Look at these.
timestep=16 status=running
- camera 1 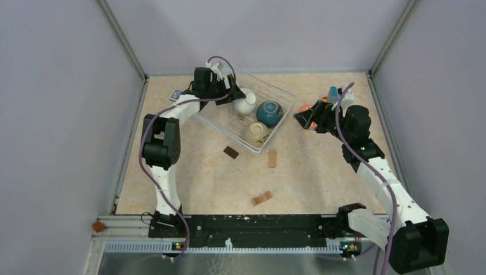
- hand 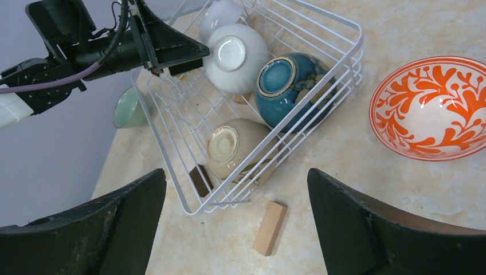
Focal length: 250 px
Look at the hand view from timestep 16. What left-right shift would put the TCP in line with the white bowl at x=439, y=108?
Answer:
Right 23.1 centimeters.
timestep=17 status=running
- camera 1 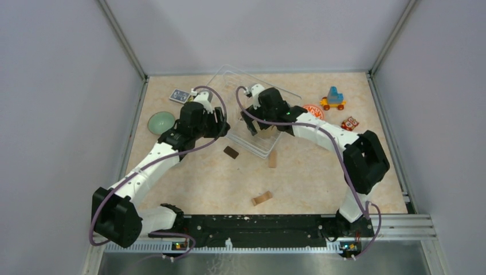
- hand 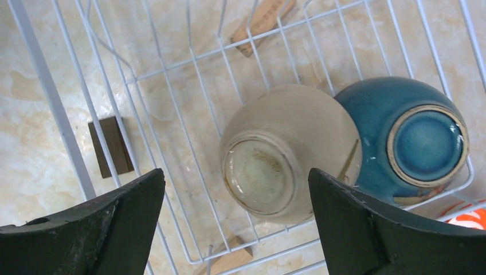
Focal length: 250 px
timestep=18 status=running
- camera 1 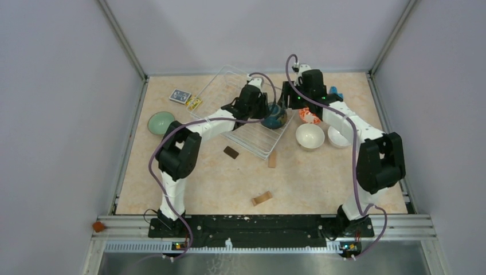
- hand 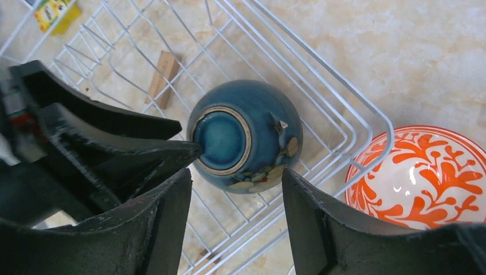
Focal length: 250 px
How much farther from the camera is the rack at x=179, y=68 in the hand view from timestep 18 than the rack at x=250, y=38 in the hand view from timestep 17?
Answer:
8.7 centimeters.
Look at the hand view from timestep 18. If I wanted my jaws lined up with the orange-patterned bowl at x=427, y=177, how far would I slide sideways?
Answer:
Right 18.2 centimeters.
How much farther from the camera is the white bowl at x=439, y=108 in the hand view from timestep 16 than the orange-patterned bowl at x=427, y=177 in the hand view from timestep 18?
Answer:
4.6 centimeters.
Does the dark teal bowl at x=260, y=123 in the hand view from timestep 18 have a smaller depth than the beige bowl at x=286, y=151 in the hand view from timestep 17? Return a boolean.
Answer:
False
